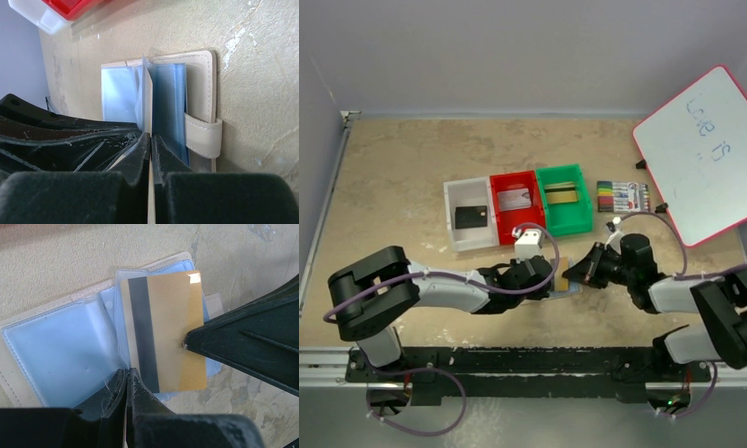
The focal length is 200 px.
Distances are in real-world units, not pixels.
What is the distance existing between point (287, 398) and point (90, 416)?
0.255 m

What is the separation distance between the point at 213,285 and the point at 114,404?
0.144m

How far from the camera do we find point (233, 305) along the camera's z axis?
0.640ft

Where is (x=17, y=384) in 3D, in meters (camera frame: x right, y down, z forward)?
(-0.084, 0.031, 0.123)

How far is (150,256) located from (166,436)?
0.146 m

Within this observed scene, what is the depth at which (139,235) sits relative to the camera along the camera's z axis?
151 mm

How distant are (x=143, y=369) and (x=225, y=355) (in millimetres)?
56

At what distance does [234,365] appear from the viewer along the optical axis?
135mm

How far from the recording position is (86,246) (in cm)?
13.5

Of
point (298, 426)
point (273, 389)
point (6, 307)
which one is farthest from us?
point (298, 426)

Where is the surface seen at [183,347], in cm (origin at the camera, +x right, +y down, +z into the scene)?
(2.3, 0.8, 14.4)

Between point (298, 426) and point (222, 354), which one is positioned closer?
point (222, 354)

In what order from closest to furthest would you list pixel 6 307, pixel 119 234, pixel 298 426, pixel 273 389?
pixel 6 307
pixel 119 234
pixel 273 389
pixel 298 426

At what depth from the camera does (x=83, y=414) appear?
6.6 centimetres

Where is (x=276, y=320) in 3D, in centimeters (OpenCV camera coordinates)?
(7.4, -0.9, 12.4)

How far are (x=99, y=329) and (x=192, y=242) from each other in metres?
0.105

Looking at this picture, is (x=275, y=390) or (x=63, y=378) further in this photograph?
(x=275, y=390)

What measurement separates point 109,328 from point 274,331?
10.5 cm

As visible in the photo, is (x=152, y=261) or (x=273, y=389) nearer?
(x=152, y=261)

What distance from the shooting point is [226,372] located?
0.198 m

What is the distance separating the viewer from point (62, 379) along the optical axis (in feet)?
0.435

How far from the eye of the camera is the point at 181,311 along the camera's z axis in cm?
14.1

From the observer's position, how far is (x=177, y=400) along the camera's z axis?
0.578ft
